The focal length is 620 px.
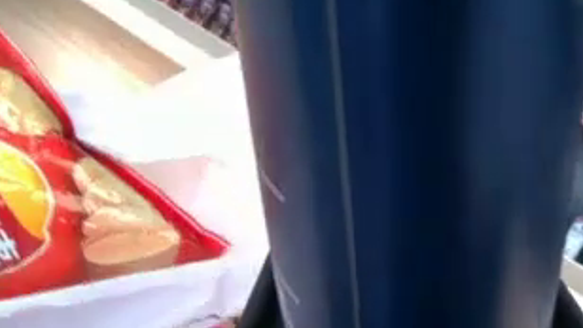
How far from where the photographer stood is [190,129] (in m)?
0.351

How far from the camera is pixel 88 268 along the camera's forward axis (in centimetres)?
25.2

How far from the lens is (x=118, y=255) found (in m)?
0.255

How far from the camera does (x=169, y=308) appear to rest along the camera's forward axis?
9.06 inches

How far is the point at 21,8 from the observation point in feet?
2.280

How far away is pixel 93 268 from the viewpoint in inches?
9.99

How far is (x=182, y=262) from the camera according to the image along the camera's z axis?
0.868 ft

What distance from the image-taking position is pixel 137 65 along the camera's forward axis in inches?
24.60

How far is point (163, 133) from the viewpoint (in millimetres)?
354
